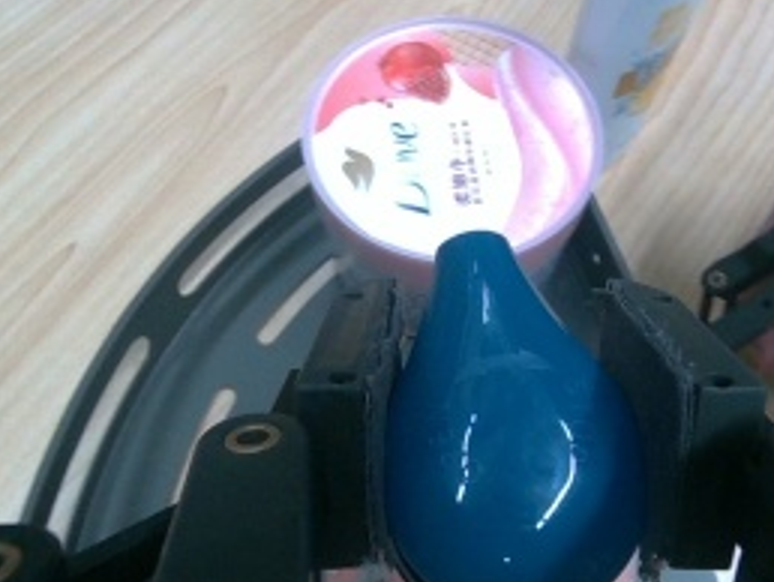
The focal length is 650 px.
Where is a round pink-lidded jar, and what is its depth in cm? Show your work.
Pixel: (451, 124)
Edge pixels: (310, 172), (597, 127)
Size in pixels = √((597 - 310)² + (172 - 127)²) = 291 px
Actual size ≈ 9.3 cm
Distance from the camera = focal length × actual size / size in pixels = 650 × 9.3 / 291 = 20.8 cm
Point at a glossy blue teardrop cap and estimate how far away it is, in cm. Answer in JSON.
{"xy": [514, 454], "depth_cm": 8.5}
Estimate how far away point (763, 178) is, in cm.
29.2
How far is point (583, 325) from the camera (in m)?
0.258
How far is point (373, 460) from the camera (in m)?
0.082
